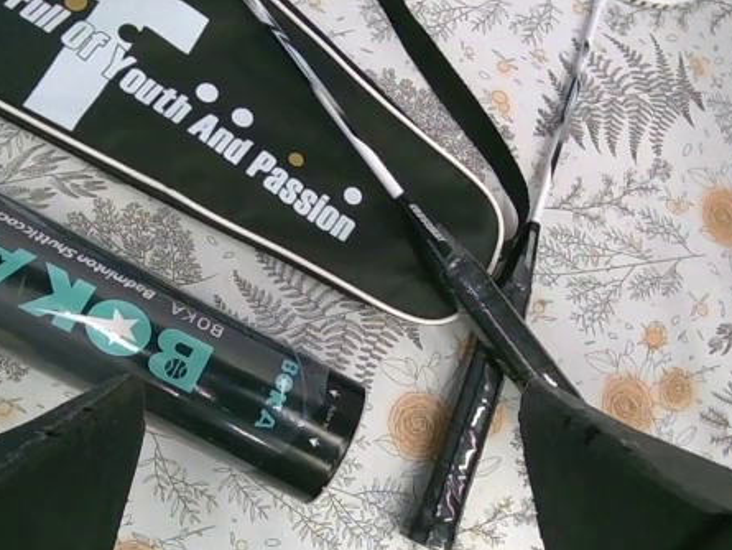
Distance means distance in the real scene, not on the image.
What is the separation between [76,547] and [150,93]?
29.8cm

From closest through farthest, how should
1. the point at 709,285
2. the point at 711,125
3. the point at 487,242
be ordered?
the point at 487,242, the point at 709,285, the point at 711,125

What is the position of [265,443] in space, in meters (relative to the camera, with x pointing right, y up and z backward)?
(-0.045, -0.076, -0.284)

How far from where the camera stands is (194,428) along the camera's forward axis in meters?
0.282

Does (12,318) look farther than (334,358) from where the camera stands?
No

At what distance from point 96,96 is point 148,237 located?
81 millimetres

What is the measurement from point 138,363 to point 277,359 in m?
0.062

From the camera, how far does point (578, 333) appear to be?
0.424 meters

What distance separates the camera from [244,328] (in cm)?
30.3

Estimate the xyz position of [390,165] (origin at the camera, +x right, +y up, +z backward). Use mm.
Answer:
(14, 64, -382)

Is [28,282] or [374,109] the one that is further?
[374,109]

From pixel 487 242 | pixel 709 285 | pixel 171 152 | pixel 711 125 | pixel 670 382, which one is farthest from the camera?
pixel 711 125

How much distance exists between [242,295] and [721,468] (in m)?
0.294

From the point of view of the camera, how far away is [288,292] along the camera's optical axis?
0.369 m

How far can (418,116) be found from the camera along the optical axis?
0.424 metres

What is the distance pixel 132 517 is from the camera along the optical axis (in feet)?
1.033

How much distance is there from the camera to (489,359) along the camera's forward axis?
14.69 inches

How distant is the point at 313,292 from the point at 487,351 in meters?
0.107

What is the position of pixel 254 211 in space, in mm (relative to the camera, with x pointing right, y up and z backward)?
(-62, 35, -355)

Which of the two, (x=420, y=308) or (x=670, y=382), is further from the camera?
(x=670, y=382)

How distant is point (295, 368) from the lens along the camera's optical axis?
0.982 feet

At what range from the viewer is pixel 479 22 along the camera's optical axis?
457mm

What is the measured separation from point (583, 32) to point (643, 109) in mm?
72
